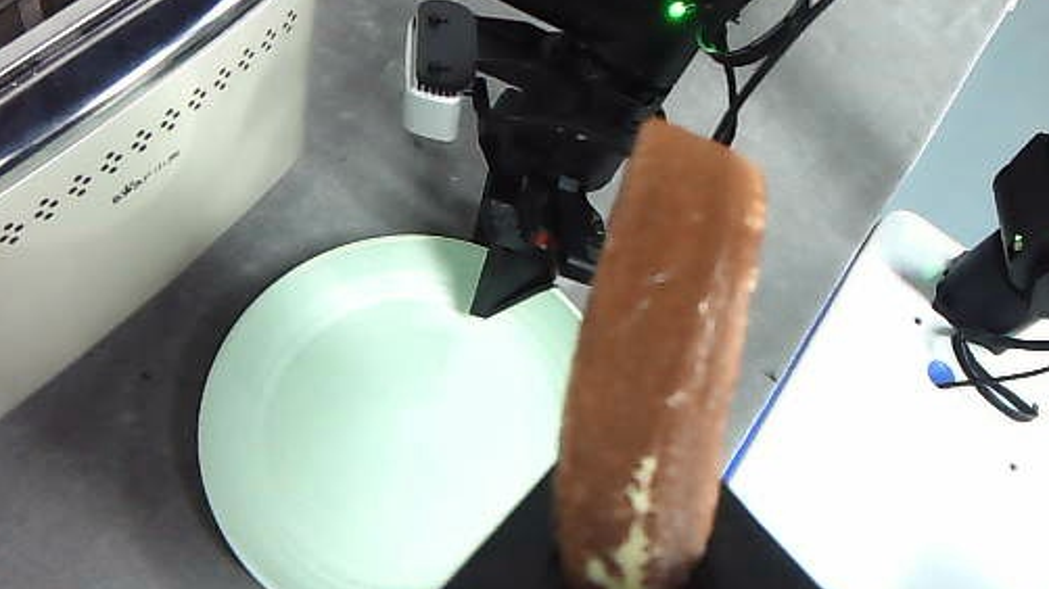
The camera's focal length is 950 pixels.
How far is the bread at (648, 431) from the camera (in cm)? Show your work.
Actual size ≈ 1.5 cm
Edges: (563, 417), (724, 445)
Size in pixels = √((724 − 563)² + (445 − 417)²) = 163 px
Depth = focal length × actual size / size in pixels = 950 × 1.5 / 163 = 8.7 cm
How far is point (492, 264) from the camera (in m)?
0.481
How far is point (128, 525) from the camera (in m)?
0.418
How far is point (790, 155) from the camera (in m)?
0.663
